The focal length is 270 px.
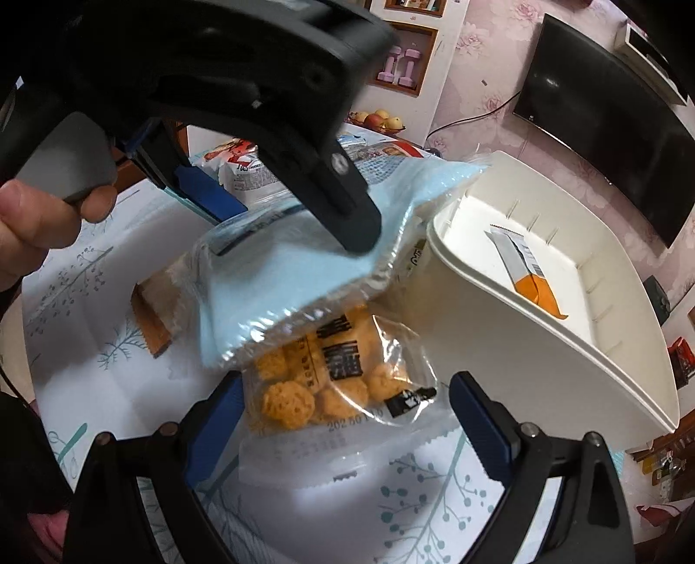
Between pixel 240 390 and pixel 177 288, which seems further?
pixel 177 288

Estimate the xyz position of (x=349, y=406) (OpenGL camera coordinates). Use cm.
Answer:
(0.0, -4.8, -11.1)

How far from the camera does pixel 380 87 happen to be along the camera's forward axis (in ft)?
3.313

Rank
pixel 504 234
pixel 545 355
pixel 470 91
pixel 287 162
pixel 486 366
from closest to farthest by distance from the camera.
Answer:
pixel 287 162 < pixel 545 355 < pixel 486 366 < pixel 504 234 < pixel 470 91

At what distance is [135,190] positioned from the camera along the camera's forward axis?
25.3 cm

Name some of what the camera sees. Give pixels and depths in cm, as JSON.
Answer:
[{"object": "tray", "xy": [564, 346], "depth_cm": 8.5}, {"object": "blue bag", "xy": [304, 277], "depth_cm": 9.7}, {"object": "orange-and-grey bar", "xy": [525, 277], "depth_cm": 22.7}]

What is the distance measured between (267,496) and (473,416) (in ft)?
0.354

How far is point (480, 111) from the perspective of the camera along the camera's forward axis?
0.919m

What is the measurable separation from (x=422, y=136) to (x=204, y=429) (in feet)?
4.575

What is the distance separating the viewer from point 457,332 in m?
0.118

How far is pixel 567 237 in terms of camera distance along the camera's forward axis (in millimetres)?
291

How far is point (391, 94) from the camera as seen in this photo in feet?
3.326

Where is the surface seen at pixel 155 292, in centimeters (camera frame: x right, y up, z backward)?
(-13.2, 0.5, -14.7)

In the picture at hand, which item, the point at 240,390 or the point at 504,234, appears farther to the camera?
the point at 504,234

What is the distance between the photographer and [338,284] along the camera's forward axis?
0.309ft

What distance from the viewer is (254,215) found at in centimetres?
12.5

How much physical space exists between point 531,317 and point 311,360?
0.318 feet

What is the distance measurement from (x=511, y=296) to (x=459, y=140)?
4.474 ft
